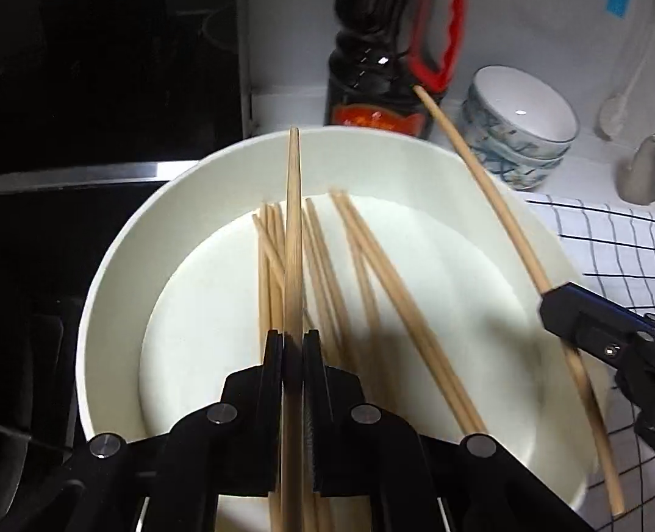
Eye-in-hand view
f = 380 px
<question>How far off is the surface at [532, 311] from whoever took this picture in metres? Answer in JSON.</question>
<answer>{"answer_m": 0.240}</answer>
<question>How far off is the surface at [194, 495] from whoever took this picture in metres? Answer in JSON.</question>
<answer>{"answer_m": 0.053}</answer>
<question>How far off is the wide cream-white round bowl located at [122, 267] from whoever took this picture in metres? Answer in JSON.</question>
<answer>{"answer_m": 0.178}</answer>
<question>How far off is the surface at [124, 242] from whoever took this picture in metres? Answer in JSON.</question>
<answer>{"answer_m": 0.177}</answer>
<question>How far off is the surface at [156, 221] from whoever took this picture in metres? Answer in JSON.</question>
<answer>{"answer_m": 0.199}</answer>
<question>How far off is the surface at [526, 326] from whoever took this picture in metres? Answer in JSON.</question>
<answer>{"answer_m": 0.242}</answer>
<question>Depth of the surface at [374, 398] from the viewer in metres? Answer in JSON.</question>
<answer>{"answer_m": 0.203}</answer>
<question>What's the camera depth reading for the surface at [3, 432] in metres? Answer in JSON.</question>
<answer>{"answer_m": 0.128}</answer>
